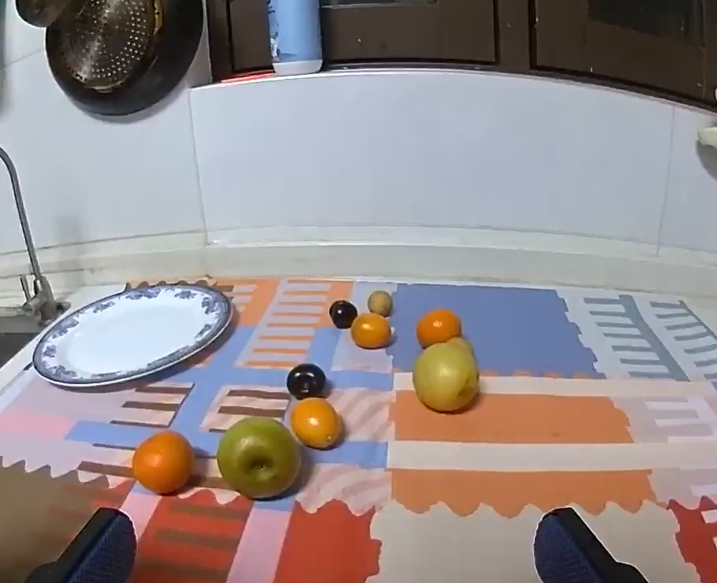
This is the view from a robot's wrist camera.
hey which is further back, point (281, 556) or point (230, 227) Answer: My answer is point (230, 227).
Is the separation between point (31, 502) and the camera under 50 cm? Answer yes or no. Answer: Yes.
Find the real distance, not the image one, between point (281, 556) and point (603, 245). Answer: Somewhere around 52.2 cm.
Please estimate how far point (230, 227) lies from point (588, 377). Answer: Roughly 45.1 cm.
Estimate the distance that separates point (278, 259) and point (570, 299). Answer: Around 35.5 cm, point to point.
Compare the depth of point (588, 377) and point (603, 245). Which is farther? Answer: Point (603, 245) sits farther back.
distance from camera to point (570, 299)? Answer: Looks like 52.9 cm.
